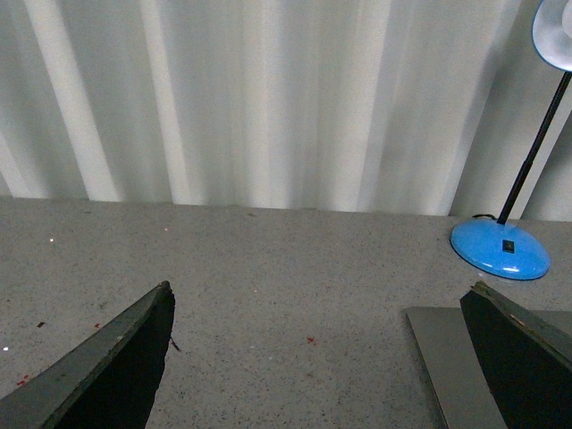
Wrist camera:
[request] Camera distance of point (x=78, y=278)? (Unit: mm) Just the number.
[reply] 463
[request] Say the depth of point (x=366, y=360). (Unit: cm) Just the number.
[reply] 37.3
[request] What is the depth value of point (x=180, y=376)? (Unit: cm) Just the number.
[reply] 34.8
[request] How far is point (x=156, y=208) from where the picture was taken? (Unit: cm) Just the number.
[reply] 62.8
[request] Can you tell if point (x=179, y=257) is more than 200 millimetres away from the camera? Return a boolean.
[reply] true
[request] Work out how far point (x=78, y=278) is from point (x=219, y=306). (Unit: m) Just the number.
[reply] 0.196
